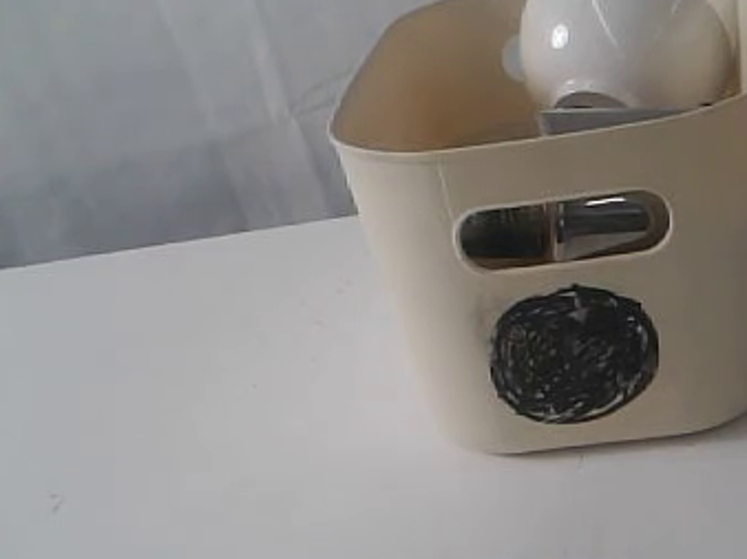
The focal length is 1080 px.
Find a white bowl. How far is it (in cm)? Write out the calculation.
Pixel: (615, 32)
Opposite edges: (520, 33), (726, 33)
Span in pixels = 726 - 520 = 206 px
True span ≈ 10.2 cm
Distance = focal length · true span / span in pixels = 1080 · 10.2 / 206 = 53.5 cm
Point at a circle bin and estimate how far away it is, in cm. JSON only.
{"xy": [630, 345], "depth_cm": 42.1}
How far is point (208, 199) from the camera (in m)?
0.803
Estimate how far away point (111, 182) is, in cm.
79.8
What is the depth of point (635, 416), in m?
0.442
